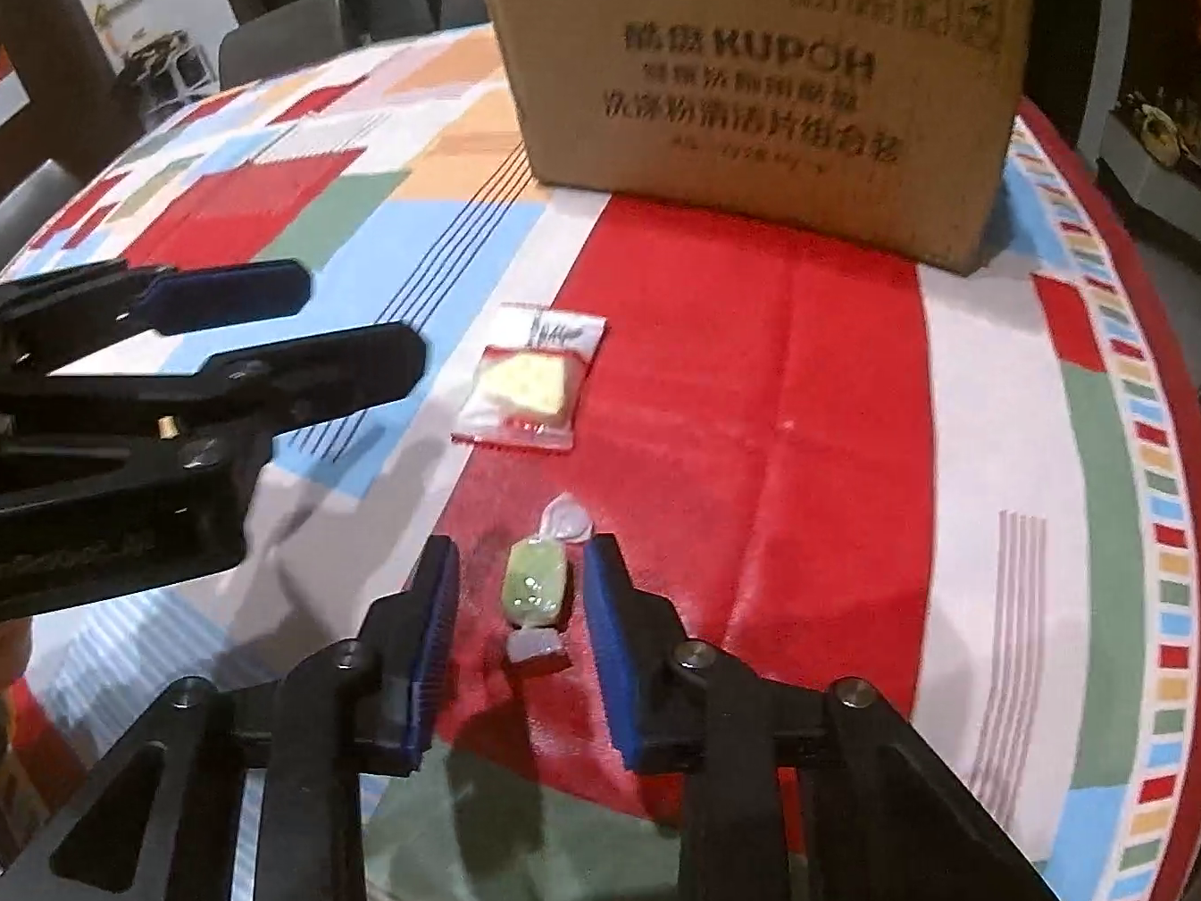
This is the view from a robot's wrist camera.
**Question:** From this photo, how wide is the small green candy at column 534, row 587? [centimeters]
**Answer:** 1.6

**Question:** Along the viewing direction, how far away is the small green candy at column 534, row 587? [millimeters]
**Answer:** 139

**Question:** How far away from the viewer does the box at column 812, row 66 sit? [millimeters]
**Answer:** 160

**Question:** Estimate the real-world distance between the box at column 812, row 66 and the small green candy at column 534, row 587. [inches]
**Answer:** 8.2

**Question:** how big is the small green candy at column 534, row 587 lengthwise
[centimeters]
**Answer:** 2.4

